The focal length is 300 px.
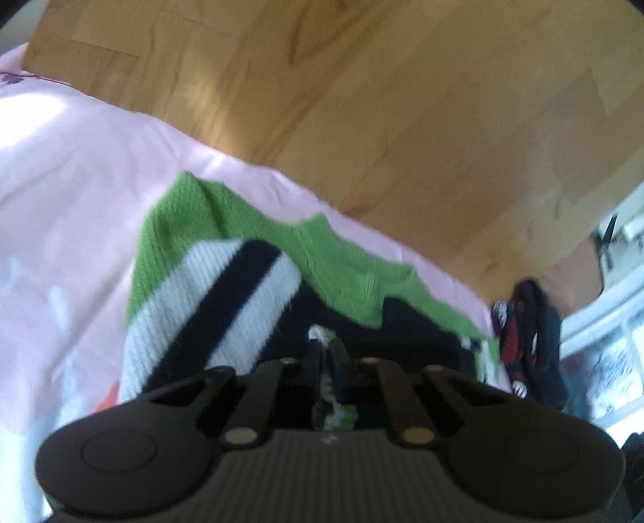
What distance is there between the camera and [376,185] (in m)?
0.305

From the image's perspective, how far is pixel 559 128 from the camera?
232 millimetres

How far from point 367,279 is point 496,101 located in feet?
0.707

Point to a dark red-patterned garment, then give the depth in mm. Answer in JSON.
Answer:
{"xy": [527, 342], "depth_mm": 336}

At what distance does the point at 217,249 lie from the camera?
14.8cm

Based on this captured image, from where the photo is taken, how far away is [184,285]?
0.419 ft

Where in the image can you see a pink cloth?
[60, 169]

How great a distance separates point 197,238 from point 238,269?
1.34 inches

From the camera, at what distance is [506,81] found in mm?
204

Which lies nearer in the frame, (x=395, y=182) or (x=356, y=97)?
(x=356, y=97)

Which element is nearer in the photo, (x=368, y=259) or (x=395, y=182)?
(x=368, y=259)

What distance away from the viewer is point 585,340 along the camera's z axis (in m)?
0.549

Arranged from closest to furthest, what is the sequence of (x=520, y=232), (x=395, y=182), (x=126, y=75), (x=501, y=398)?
1. (x=501, y=398)
2. (x=126, y=75)
3. (x=395, y=182)
4. (x=520, y=232)

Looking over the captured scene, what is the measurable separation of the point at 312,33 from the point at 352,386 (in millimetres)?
250

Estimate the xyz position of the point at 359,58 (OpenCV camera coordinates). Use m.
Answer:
(0.023, -0.180, 0.203)

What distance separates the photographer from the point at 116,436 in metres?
0.048

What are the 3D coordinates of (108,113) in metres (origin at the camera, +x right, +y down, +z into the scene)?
(-0.193, -0.138, 0.176)

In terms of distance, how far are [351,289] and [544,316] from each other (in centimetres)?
32.1

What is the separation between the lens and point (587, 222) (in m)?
0.334
